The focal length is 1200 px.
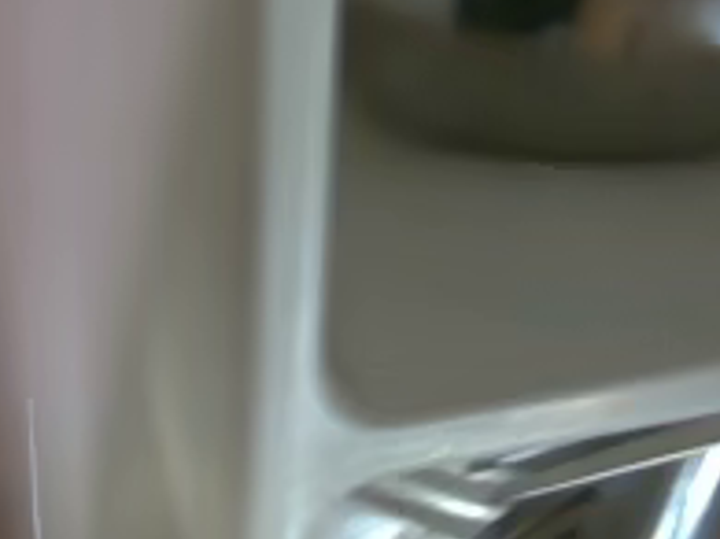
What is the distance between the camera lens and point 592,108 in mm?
152

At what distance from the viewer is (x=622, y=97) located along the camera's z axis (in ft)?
0.499

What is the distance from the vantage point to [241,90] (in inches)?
5.28

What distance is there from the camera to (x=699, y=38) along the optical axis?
0.495ft

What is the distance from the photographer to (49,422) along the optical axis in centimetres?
14.2

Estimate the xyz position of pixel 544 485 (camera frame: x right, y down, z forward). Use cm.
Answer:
(2.5, 3.1, 18.0)

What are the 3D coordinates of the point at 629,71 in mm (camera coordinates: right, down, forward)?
(29, -22, 150)

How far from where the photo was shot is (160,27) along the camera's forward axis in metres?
0.131

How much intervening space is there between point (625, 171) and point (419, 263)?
2.9cm

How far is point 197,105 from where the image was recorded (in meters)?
0.135

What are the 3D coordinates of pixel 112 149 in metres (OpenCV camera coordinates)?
(-0.028, -0.014, 0.134)

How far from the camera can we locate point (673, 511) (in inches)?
7.67

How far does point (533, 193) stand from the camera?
15.7 centimetres
